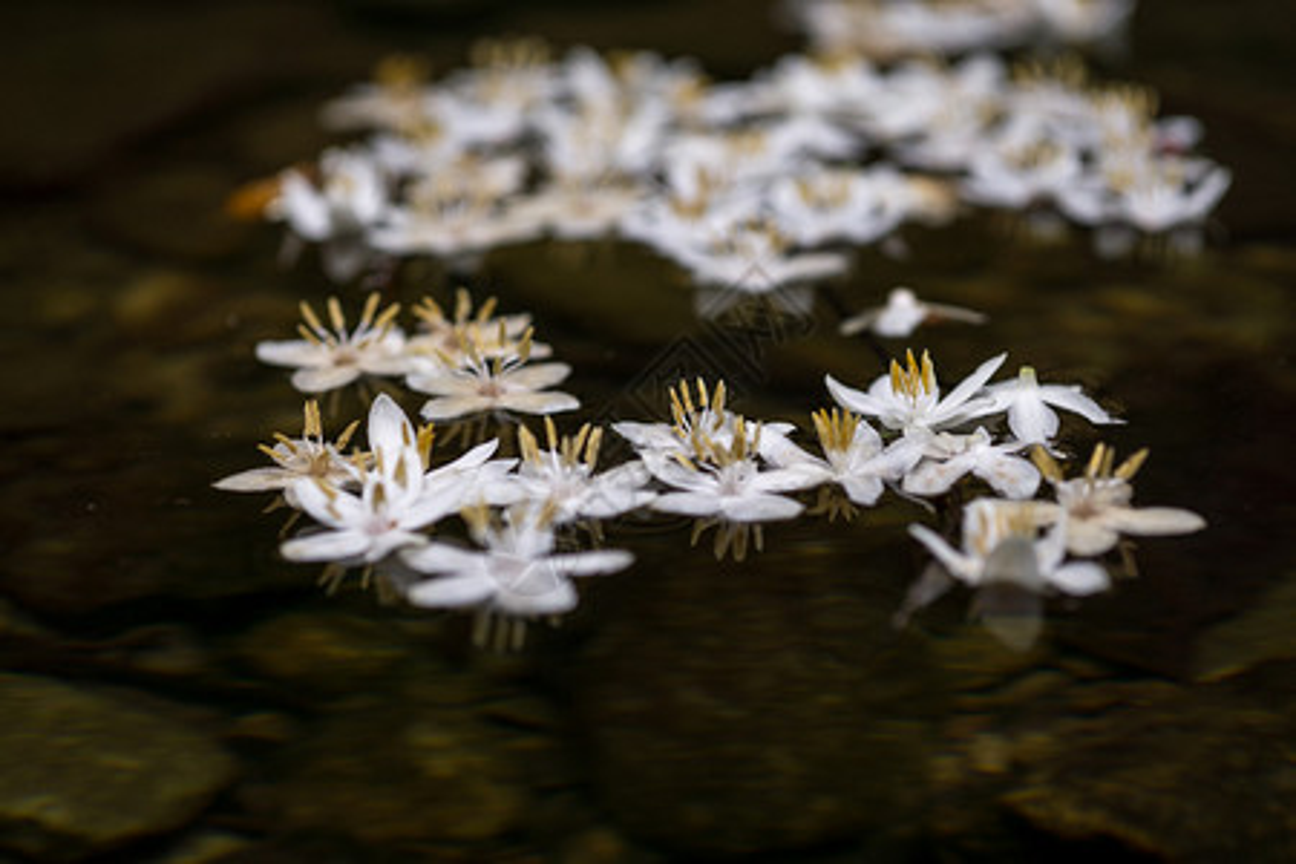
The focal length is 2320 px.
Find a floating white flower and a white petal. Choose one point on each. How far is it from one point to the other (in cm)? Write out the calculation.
Floating white flower: at (508, 568), depth ≈ 36.2 cm
White petal: at (1156, 519), depth ≈ 37.2 cm
Offset in the image plane ≈ 10.3 cm
Depth offset = 37.2 - 36.2 = 1.0 cm
Straight-line distance = sqrt(offset in the image plane^2 + depth offset^2) = sqrt(10.3^2 + 1.0^2) = 10.3 cm
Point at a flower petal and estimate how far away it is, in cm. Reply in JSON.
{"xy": [326, 545], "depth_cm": 36.8}
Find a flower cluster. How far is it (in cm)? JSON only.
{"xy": [666, 473], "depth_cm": 38.2}
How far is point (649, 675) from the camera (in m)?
0.349
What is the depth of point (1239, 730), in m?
0.336
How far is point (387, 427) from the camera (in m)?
0.393
